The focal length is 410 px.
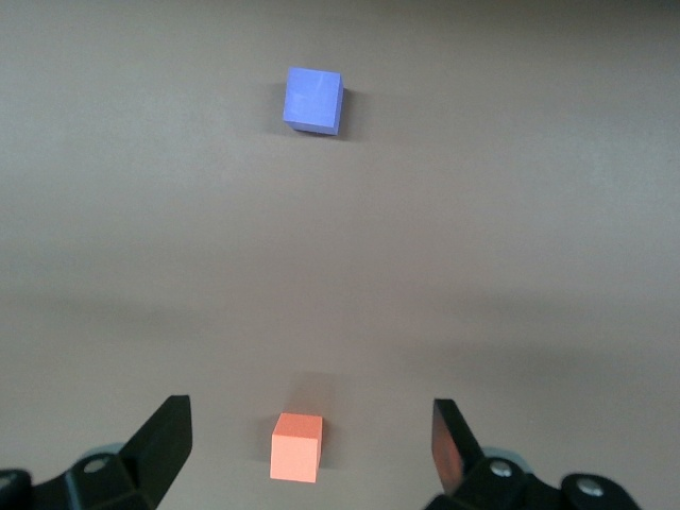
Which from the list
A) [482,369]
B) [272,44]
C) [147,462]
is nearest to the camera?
[147,462]

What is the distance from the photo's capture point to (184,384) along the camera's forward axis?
0.59 metres

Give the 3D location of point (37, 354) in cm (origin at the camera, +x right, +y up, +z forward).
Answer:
(-44.6, -14.3, 59.6)

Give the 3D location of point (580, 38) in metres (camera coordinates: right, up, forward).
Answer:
(0.292, 0.267, 0.499)

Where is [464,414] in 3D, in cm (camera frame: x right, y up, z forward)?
(17.1, -22.2, 57.4)

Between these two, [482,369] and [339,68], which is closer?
[339,68]

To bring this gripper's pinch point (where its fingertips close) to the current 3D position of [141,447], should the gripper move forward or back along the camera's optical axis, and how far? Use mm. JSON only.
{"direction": "back", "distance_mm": 49}

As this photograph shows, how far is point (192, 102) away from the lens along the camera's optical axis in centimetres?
53.4

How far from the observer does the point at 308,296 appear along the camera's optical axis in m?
0.56

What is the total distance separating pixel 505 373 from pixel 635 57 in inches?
16.97

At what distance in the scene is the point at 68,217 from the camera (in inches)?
22.22

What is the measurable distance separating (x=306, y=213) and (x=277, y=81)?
0.17 m

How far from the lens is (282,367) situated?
579 mm

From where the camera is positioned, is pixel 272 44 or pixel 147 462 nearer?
pixel 147 462

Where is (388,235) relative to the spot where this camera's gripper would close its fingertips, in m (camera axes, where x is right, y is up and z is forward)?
(0.071, 0.088, 0.381)

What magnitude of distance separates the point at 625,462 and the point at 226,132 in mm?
711

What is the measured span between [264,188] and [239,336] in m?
0.21

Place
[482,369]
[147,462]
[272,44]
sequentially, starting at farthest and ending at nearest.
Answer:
[482,369] > [272,44] > [147,462]

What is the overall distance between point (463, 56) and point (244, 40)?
0.908 ft

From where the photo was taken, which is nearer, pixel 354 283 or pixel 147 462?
pixel 147 462

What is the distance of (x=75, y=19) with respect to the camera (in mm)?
527

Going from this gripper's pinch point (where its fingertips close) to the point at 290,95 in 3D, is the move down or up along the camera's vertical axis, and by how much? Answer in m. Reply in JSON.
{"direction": "up", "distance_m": 0.245}

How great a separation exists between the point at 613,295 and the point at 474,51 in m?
0.37

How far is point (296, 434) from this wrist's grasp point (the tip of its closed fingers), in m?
0.42

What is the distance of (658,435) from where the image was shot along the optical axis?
56.3 centimetres

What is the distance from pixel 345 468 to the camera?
59.6 centimetres

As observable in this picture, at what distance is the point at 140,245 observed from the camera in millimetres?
565
